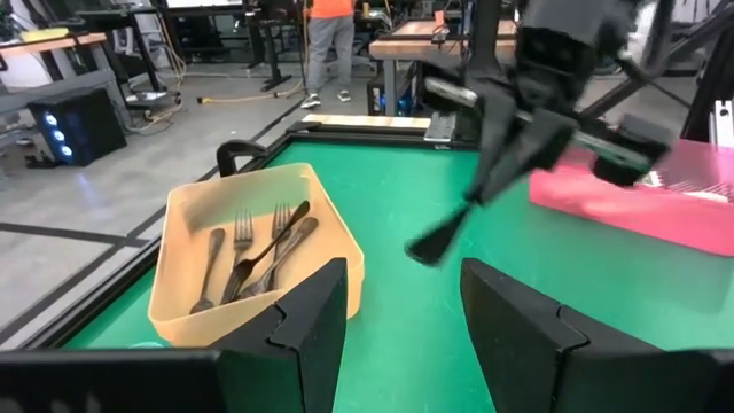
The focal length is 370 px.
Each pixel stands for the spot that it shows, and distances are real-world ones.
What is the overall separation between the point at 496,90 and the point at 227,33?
5.773 m

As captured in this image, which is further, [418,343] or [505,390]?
[418,343]

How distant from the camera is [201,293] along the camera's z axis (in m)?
0.402

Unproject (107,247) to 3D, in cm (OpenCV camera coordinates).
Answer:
(-134.2, 18.9, 187.4)

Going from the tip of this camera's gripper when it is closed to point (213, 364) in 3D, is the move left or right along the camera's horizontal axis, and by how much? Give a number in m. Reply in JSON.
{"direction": "left", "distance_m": 0.025}

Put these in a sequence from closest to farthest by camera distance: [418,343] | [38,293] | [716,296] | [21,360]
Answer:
[21,360] < [418,343] < [716,296] < [38,293]

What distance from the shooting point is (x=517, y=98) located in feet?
0.861

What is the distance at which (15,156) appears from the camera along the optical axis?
9.655ft

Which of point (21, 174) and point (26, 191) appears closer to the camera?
point (26, 191)

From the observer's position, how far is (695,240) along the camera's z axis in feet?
1.411

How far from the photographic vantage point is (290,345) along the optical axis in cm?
5.9

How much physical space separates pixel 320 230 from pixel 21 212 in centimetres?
268.3

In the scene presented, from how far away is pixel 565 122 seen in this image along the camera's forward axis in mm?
247

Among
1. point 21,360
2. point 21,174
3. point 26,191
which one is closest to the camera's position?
point 21,360

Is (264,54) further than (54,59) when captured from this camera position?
Yes

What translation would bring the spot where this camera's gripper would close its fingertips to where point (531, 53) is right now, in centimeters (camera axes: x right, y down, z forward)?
(10.4, -13.0, 15.3)

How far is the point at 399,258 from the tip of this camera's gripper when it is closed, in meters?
0.336

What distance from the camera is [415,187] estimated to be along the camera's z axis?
0.588 metres

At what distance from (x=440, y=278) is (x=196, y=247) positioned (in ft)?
1.009

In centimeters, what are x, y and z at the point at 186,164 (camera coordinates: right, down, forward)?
(-135.7, -33.5, 272.4)

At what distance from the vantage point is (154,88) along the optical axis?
13.437 ft

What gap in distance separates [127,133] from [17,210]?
1.307m

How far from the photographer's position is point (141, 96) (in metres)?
3.791

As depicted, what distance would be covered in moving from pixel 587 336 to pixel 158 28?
555.3 centimetres

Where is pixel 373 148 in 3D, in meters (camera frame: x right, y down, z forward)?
(0.005, -0.121, 0.734)

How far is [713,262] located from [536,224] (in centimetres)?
18.7

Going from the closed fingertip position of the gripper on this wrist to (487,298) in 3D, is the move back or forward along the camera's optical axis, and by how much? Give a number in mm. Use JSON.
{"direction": "back", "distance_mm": 23}
